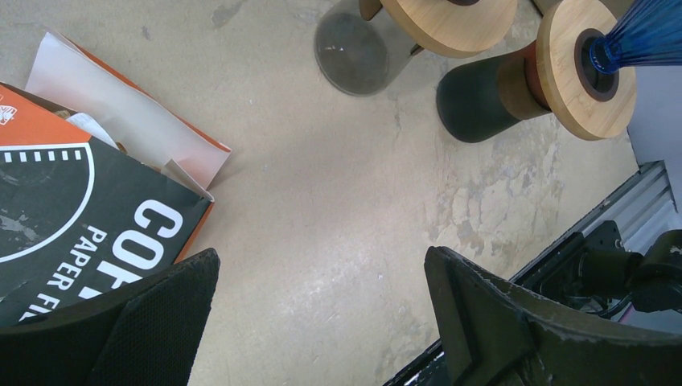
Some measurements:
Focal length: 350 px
Relative to the camera, point <5, 230> sits at a depth of 182 millimeters.
Point <332, 91> lies at roughly 334 millimeters from the camera.
A straight line from point <5, 230> to point <493, 318> would be 238 millimeters long.
Of the two, point <4, 179> and point <493, 318>, the one nearest the camera is point <493, 318>.
Straight-line distance, point <4, 179> to point <367, 363>: 305 millimeters.
Judging by eye, point <112, 44> is 255 millimeters from the camera.
